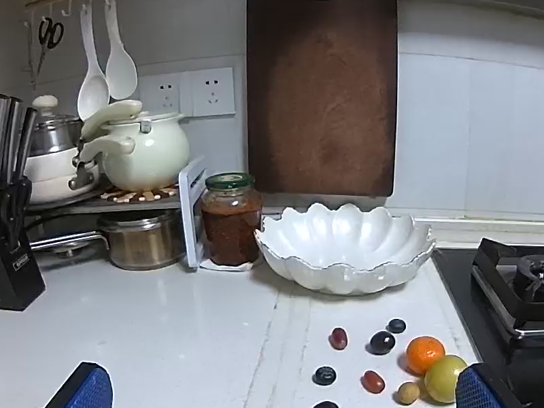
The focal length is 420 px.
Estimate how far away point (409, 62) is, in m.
0.683
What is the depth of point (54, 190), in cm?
63.7
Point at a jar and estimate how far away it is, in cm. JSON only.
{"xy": [229, 227], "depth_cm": 67.2}
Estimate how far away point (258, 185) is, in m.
0.774
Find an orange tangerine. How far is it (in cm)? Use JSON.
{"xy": [425, 353], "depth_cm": 41.6}
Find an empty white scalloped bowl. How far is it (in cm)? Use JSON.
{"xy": [345, 247], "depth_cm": 74.9}
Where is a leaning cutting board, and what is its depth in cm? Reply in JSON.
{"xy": [321, 91], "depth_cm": 69.8}
